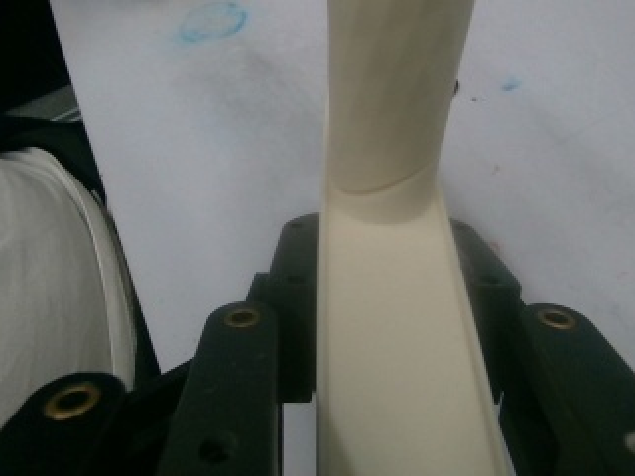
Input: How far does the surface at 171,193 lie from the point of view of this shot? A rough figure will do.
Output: 24 cm
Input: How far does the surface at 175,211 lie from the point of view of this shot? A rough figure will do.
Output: 23 cm
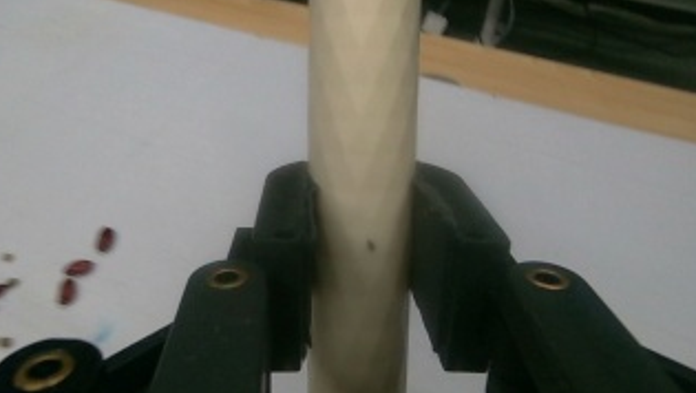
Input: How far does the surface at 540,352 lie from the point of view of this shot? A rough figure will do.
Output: 6 cm
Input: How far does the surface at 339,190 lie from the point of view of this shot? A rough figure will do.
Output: 9 cm
